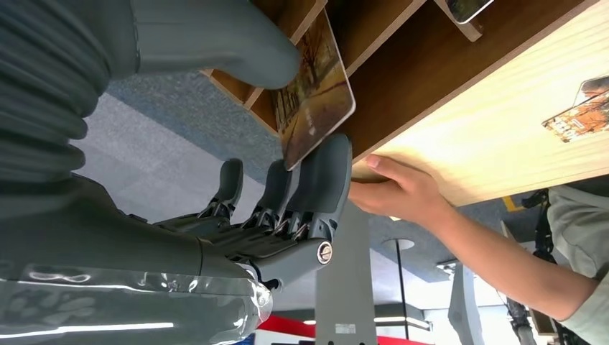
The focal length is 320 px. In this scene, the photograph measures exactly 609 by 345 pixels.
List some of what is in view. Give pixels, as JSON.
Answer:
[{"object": "card", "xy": [317, 93]}]

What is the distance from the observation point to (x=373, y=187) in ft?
1.321

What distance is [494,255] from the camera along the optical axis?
407 mm

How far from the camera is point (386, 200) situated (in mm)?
399

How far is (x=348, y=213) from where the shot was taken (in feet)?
3.991

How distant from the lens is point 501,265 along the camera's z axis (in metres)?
0.408

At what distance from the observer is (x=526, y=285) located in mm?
411

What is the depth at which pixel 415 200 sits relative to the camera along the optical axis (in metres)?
0.395
